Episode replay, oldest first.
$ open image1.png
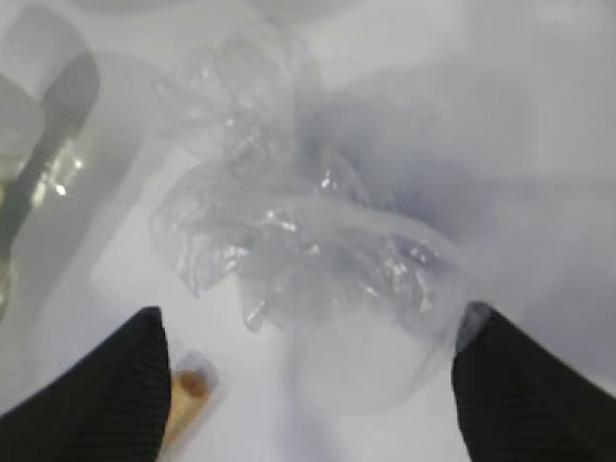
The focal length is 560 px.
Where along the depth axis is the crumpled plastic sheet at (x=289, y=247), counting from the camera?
15.8 cm.
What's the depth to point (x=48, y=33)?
18.4 cm.
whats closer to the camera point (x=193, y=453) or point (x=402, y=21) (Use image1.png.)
Point (x=402, y=21).
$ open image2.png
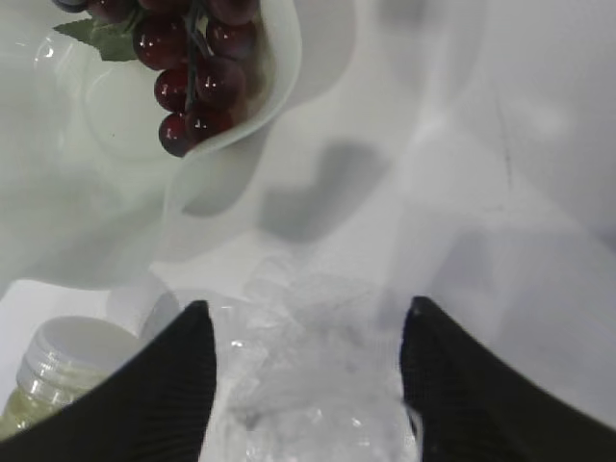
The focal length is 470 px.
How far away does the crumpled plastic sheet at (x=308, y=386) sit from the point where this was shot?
17.3 cm.
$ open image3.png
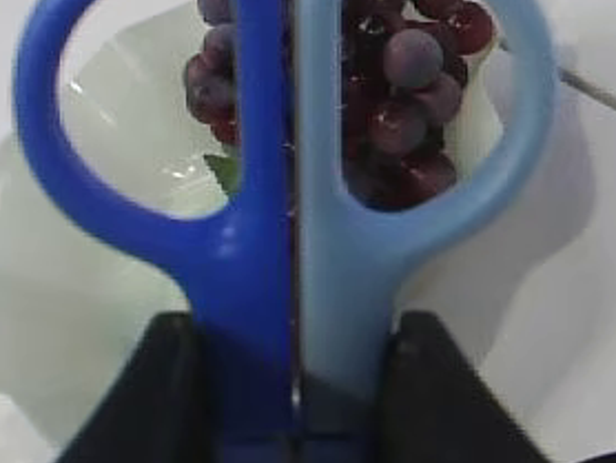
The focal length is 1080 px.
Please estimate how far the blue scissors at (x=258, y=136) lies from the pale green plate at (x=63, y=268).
34.5 cm.
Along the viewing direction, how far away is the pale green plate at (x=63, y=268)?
43.6 cm.
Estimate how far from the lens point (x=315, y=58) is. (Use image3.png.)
10.2 cm.
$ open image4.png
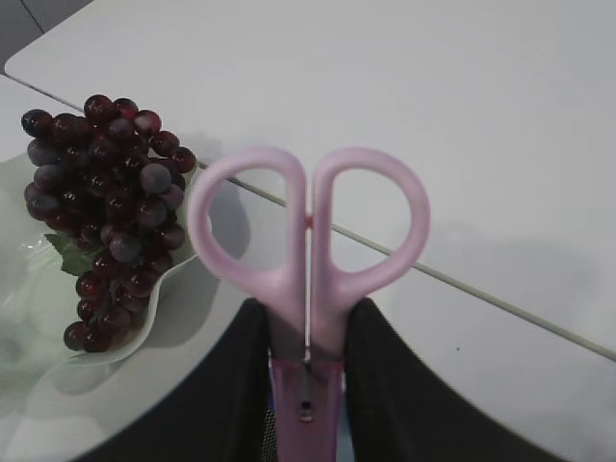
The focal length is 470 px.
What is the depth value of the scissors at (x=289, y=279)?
11.2 cm.
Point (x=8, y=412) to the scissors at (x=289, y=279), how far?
29.1 cm.
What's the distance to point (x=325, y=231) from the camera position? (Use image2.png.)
17.8 cm.
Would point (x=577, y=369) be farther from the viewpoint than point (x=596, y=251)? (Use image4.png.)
No.
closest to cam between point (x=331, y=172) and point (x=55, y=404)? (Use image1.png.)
Point (x=55, y=404).
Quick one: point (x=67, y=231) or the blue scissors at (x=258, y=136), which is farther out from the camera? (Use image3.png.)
Point (x=67, y=231).
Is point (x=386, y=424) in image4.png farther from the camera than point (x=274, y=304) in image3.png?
No.
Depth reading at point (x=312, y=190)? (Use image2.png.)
18.3 cm.
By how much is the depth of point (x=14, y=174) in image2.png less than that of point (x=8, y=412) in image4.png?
7.7 cm.
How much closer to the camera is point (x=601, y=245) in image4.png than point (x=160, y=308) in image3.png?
14.0 cm.
